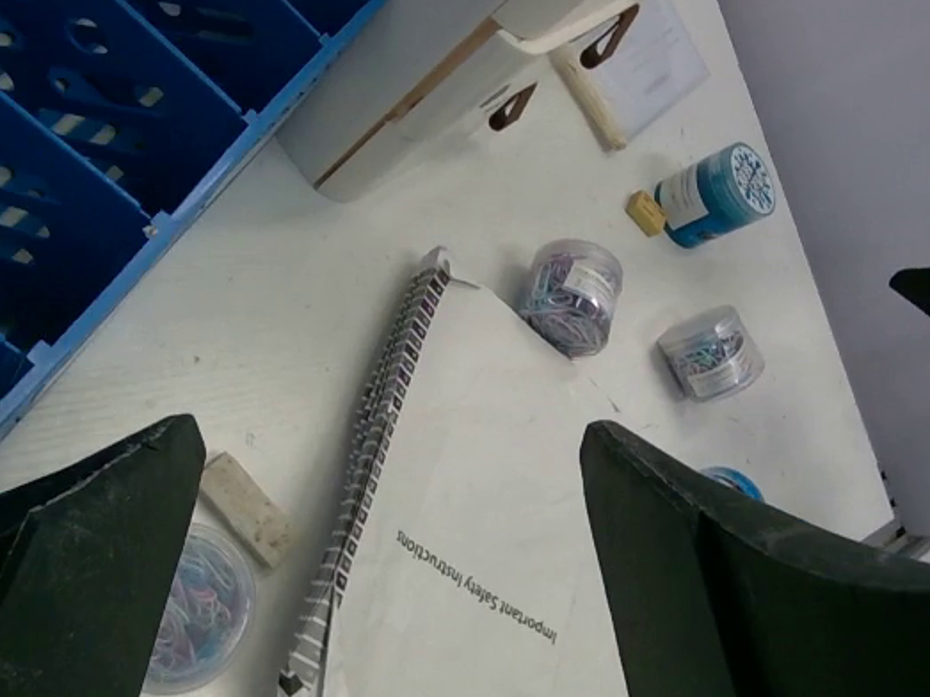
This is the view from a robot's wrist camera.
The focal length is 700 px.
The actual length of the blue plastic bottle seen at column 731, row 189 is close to 8.8 centimetres.
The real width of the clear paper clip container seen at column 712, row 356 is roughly 6.0 centimetres.
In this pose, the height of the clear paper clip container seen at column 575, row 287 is 5.7 centimetres.
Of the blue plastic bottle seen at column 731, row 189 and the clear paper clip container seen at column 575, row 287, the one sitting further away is the blue plastic bottle.
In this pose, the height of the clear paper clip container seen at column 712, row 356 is 5.5 centimetres.
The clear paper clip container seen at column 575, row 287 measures 5.4 centimetres across.
